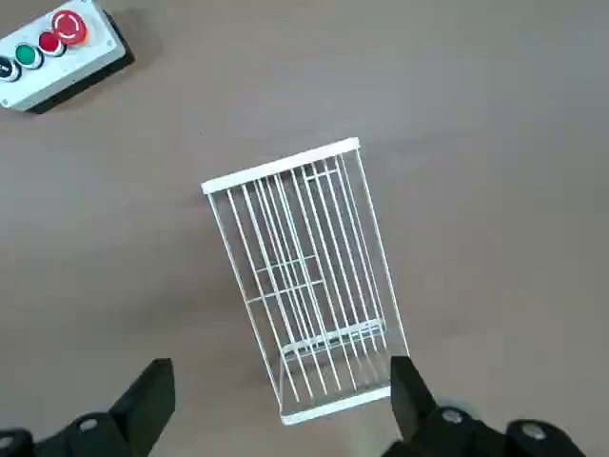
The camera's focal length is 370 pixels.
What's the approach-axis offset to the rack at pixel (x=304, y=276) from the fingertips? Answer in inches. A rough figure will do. 17in
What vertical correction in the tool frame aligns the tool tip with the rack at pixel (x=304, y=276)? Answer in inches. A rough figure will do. Down: 3in
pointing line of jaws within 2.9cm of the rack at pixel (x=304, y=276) No
